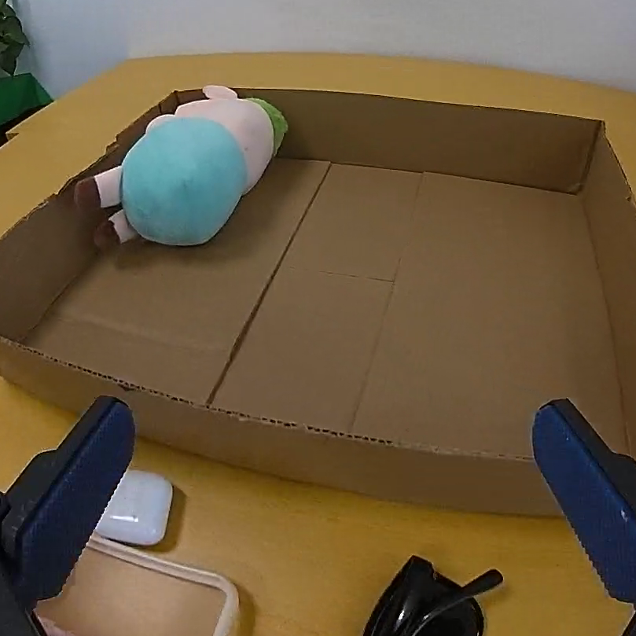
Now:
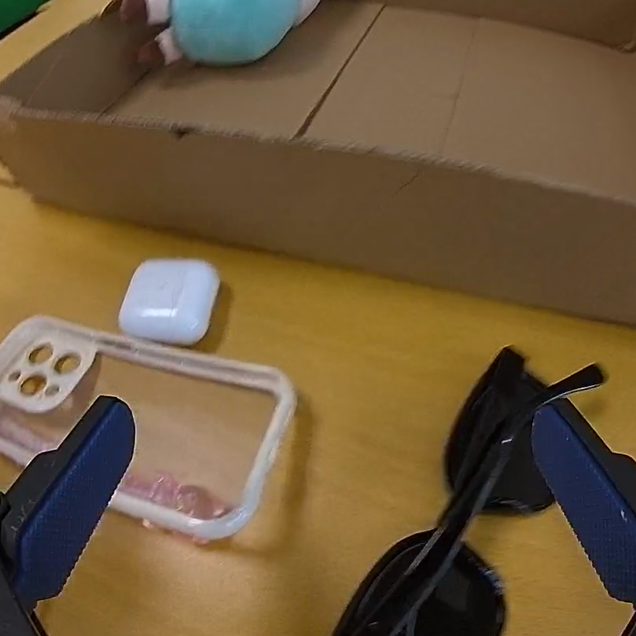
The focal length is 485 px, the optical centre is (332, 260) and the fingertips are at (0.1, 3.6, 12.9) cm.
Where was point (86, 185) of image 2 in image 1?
[46, 388]
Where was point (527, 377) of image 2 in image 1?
[438, 577]
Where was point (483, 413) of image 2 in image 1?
[396, 606]
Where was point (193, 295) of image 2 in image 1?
[151, 507]
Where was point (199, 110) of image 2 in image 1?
[148, 307]
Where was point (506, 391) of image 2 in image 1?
[419, 588]
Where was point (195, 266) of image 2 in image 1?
[151, 480]
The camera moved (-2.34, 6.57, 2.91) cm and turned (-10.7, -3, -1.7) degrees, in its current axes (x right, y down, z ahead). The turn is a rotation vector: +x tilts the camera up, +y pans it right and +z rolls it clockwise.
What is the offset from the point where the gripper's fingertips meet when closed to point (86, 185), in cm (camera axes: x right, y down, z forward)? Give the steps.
Match in image 1: (46, 388)
Lens distortion: too large to triangulate
Depth by eye: about 23.3 cm
Right of the camera: about -13.1 cm
Down from the camera: about -4.0 cm
Offset = (right, down, depth) - fingertips = (-13.1, -4.0, 23.3) - (0.1, 3.6, 12.9) = (-13.2, -7.6, 10.4) cm
Between the fingers? no
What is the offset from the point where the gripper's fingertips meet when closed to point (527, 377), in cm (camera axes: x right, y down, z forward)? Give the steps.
Match in image 1: (438, 577)
Lens distortion: too large to triangulate
Depth by eye: about 17.2 cm
Right of the camera: about 7.5 cm
Down from the camera: about 4.5 cm
Offset = (right, down, depth) - fingertips = (7.5, 4.5, 17.2) - (0.1, 3.6, 12.9) = (7.4, 0.9, 4.3) cm
Between the fingers? no
